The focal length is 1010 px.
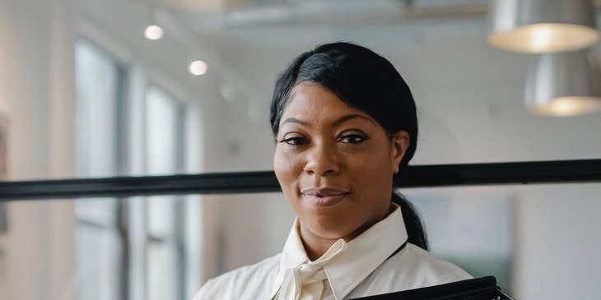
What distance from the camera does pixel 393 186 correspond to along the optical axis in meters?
1.61

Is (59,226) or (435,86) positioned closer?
(435,86)

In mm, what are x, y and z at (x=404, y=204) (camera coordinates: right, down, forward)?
(157, 82, 1533)

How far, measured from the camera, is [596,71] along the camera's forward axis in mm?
1935

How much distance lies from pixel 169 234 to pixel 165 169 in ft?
0.57

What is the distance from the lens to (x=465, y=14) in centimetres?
229

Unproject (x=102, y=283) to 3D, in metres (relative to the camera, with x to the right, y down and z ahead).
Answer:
(-0.51, 0.34, 2.61)

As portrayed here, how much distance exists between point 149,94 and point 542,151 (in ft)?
3.71

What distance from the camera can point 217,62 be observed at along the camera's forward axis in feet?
7.91

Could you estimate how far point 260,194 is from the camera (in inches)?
83.1

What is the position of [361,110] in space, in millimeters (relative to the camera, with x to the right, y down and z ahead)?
(80, -52, 1347)

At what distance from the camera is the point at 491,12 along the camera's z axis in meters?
2.27

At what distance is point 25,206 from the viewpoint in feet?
8.83

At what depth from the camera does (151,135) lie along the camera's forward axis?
2572 millimetres

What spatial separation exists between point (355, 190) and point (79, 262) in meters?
1.45

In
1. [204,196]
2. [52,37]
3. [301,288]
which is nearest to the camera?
[301,288]

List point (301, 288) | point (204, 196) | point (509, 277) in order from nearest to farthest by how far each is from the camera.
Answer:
point (301, 288) < point (509, 277) < point (204, 196)

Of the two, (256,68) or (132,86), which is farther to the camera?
(132,86)

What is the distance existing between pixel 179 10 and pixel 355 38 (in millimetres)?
485

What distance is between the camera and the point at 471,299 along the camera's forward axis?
1084 millimetres

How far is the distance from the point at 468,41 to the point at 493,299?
1181mm

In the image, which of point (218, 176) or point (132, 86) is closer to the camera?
point (218, 176)

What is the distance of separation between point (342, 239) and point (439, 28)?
3.33 ft
